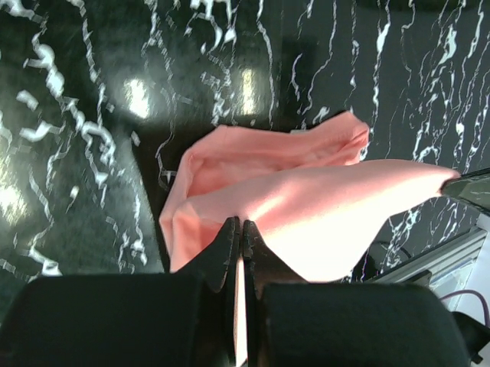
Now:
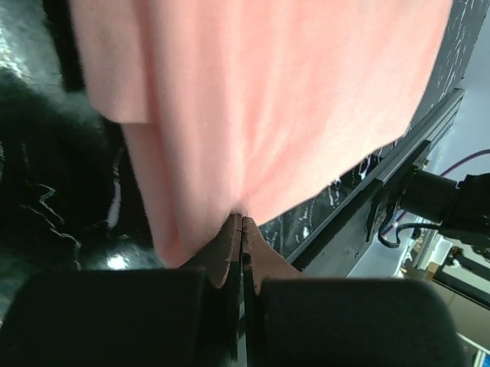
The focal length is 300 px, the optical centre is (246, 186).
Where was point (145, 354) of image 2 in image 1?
on the gripper
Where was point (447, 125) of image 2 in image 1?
[465, 259]
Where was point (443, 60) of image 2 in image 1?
[433, 218]
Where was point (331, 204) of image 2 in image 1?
hidden
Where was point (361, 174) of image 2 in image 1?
hidden
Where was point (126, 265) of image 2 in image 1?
hidden
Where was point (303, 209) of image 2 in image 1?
hidden
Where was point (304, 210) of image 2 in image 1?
hidden
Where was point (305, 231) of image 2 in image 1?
hidden
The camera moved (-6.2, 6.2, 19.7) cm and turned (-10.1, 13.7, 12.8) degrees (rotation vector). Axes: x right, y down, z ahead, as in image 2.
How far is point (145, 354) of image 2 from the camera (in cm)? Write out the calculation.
Same point in image 1: it moves with the camera, so can't triangulate
Depth ≈ 2.9 cm
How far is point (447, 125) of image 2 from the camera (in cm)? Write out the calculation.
Same point in image 1: (465, 259)
Lens distortion: small
With the camera's turn undone = (465, 259) rotated by (10.1, -13.7, -12.8) degrees = (372, 164)
Shift in x = 372 − 447 = -75 px
Pixels from centre = 372 − 246 = 126 px
Depth = (focal length × move right − pixels from centre × move ahead) / shift = (300 × (-6.2) − 126 × 19.7) / (-75) = (-1860 − 2482.2) / (-75) = -4342.2 / (-75) = 57.9 cm
